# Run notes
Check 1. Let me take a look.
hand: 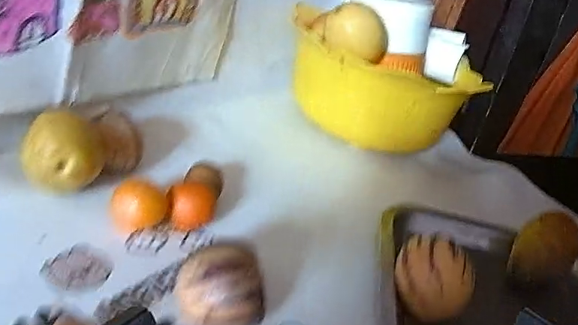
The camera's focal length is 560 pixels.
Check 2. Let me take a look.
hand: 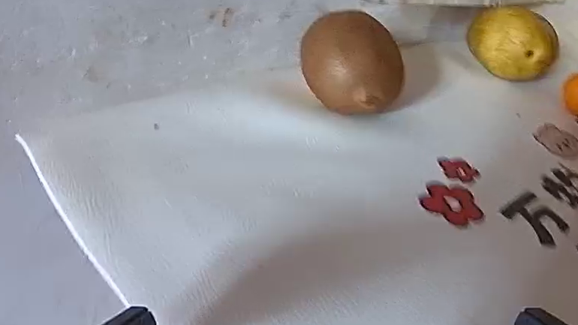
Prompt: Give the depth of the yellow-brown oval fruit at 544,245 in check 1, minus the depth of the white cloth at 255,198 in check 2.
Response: 174 millimetres

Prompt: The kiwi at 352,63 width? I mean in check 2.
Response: Around 54 millimetres

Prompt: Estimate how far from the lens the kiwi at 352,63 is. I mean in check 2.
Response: Around 275 millimetres

